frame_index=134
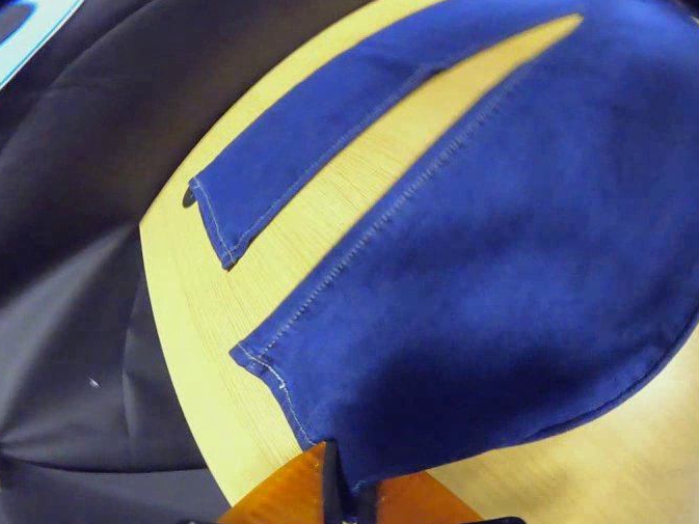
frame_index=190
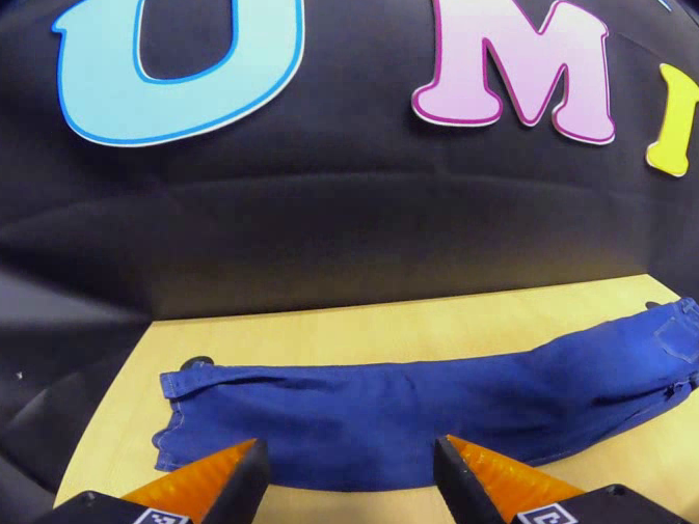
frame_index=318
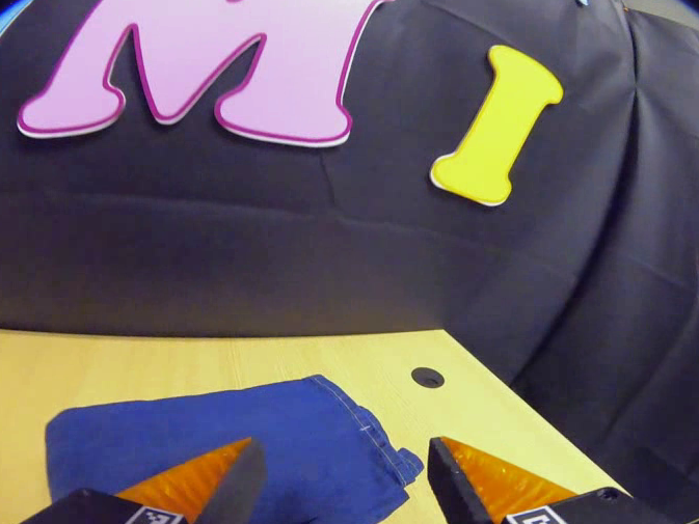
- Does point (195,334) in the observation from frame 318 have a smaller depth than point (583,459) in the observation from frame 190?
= No.
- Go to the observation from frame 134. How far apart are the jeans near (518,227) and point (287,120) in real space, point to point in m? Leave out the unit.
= 0.228
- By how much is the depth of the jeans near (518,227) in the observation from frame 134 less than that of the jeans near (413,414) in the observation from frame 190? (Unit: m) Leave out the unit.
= 0.187
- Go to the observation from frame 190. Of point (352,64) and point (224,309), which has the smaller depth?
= point (352,64)
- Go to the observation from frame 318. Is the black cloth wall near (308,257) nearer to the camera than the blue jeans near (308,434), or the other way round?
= blue jeans
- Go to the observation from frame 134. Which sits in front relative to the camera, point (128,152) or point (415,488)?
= point (415,488)
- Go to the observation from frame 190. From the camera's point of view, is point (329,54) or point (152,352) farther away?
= point (152,352)
